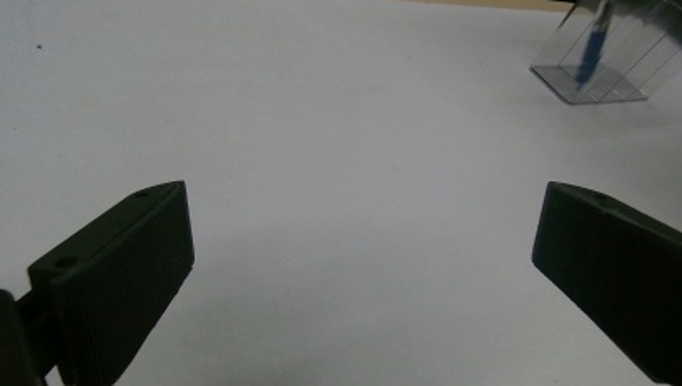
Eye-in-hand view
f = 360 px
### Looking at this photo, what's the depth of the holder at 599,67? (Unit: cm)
approx. 33.3 centimeters

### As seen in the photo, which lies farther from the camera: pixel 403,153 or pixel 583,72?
pixel 583,72

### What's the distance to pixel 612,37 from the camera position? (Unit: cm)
approx. 31.5 centimeters

